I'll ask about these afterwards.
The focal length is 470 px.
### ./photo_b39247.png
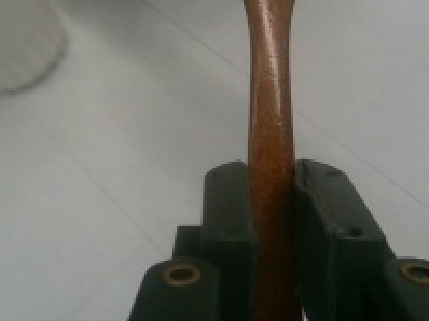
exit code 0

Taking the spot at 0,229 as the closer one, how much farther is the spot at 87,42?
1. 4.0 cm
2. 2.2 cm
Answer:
1.
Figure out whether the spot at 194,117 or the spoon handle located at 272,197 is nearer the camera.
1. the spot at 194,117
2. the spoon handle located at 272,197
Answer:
2.
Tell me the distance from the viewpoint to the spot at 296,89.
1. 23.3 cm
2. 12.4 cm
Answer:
1.
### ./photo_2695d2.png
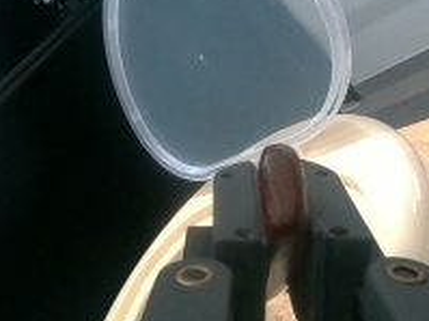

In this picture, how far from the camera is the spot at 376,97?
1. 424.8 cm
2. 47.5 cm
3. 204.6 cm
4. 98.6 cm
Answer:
3.
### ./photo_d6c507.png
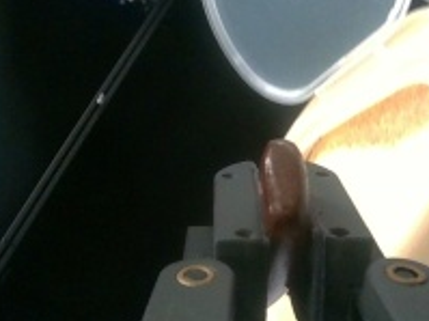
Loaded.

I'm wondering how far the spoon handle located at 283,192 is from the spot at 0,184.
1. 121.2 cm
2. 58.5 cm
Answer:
1.
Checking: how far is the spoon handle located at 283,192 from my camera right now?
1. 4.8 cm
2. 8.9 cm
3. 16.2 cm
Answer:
2.
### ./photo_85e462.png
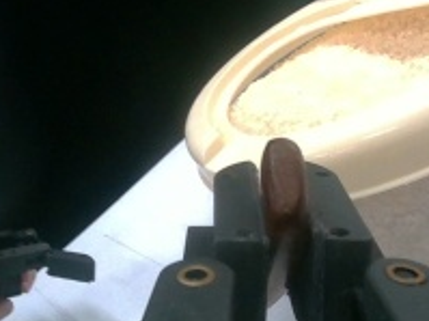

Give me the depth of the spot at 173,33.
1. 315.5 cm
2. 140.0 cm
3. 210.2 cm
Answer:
2.
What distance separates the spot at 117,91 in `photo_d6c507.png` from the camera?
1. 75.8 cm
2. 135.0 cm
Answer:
2.
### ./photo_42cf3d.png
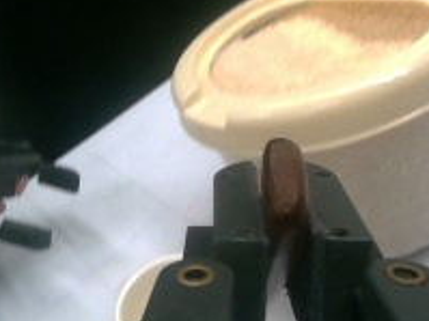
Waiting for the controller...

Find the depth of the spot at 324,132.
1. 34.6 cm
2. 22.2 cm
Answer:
2.
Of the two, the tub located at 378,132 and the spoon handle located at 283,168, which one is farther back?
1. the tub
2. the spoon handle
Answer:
1.
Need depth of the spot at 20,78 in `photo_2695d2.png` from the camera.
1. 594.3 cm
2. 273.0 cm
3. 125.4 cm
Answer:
3.
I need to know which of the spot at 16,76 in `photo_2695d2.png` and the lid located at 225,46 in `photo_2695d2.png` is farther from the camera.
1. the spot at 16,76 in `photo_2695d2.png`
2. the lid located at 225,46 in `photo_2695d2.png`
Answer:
1.
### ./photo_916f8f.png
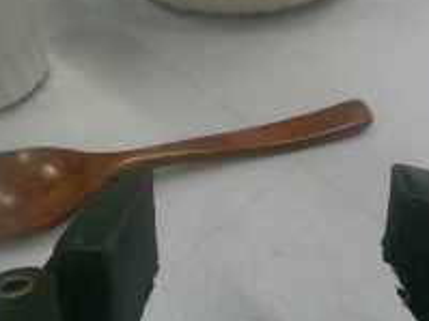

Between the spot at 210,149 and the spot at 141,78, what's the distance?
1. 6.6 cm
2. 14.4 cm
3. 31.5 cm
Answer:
1.
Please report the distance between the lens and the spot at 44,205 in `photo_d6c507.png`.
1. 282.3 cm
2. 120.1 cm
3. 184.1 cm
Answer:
2.
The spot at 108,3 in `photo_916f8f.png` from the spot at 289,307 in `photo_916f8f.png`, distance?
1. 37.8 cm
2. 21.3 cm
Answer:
2.
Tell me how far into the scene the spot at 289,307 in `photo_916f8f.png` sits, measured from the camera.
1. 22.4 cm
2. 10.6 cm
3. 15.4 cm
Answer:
3.
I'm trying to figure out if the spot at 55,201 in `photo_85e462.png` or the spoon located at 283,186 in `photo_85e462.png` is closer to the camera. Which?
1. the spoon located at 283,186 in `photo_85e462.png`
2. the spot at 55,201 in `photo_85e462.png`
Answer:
1.
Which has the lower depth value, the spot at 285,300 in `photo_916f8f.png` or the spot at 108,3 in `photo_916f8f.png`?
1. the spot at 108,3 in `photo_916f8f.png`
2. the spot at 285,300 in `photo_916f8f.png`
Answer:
2.
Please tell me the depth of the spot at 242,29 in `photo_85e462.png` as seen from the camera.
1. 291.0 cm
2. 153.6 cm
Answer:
2.
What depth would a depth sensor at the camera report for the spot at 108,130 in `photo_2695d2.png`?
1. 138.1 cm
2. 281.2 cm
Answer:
1.
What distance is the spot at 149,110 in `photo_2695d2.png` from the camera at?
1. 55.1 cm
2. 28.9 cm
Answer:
2.
